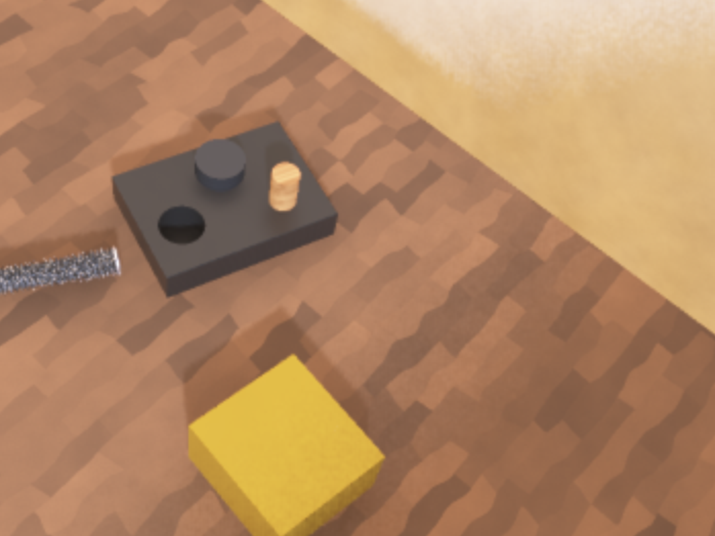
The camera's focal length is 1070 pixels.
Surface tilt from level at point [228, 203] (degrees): 0°
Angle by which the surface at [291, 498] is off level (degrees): 0°
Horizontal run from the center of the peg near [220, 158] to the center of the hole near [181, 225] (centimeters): 4.1 cm
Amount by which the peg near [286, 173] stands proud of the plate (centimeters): 2.3 cm
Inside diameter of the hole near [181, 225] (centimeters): 2.5 cm
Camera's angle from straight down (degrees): 34°
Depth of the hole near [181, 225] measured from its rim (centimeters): 1.7 cm
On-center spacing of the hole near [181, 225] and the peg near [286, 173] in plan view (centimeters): 5.6 cm
